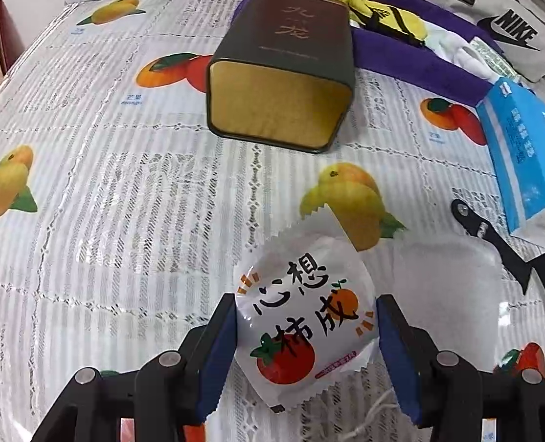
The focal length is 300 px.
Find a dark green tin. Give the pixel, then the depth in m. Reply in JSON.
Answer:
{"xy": [283, 65], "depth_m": 0.138}

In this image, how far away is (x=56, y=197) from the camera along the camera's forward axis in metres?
0.156

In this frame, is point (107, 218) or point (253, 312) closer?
point (253, 312)

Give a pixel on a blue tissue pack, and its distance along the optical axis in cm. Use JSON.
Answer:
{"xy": [532, 158], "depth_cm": 16.6}

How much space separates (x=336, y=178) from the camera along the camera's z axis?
0.614ft

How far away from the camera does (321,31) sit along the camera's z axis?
0.158 meters

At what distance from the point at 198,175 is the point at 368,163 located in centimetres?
11.2

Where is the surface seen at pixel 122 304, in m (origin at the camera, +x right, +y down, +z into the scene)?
(-0.078, 0.042, 0.136)

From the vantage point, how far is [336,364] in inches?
4.06

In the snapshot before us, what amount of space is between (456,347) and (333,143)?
0.520ft

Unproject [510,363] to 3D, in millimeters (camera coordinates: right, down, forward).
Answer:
(160, 100, 141)

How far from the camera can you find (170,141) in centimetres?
18.4

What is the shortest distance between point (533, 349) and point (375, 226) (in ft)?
0.539

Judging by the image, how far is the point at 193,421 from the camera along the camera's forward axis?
64 mm

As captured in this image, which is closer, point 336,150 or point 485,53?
point 336,150

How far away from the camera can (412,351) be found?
0.247 feet

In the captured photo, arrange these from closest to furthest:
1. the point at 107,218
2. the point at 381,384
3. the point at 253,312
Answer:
the point at 253,312, the point at 381,384, the point at 107,218

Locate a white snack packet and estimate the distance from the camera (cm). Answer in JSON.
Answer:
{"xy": [303, 325], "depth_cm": 10.5}

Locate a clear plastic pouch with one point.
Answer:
(450, 276)

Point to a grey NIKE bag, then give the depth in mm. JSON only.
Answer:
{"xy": [499, 12], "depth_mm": 280}

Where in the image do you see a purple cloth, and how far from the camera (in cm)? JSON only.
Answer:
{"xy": [410, 56], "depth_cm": 22.5}

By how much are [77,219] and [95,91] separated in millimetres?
117

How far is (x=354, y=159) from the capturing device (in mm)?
197
